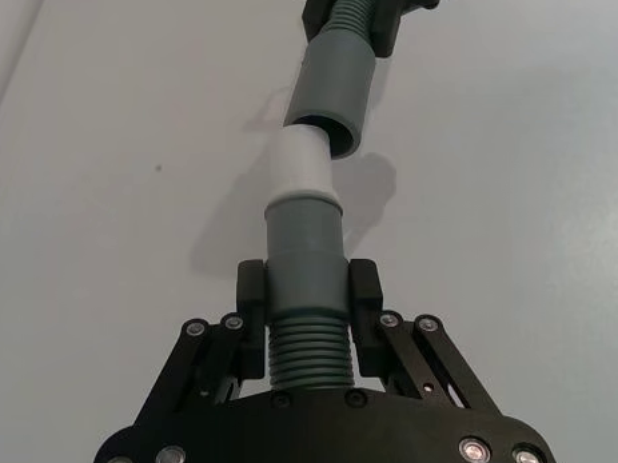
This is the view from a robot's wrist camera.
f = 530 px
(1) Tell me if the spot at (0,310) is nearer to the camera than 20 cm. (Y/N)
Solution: N
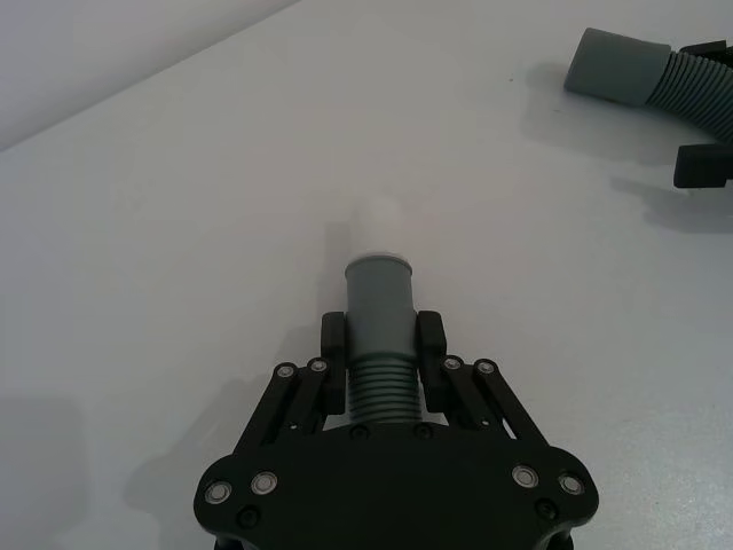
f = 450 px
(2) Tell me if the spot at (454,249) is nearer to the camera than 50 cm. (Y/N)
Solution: Y
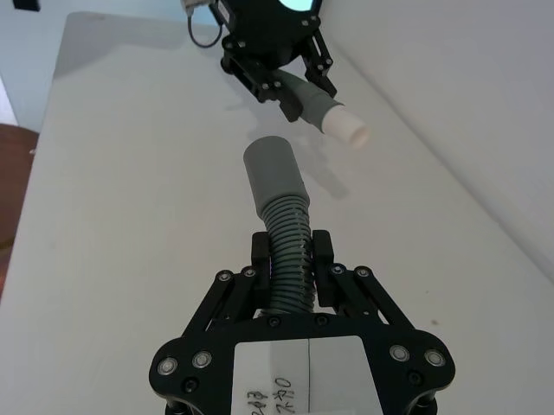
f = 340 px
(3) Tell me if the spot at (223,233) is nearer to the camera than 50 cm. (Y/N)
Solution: Y
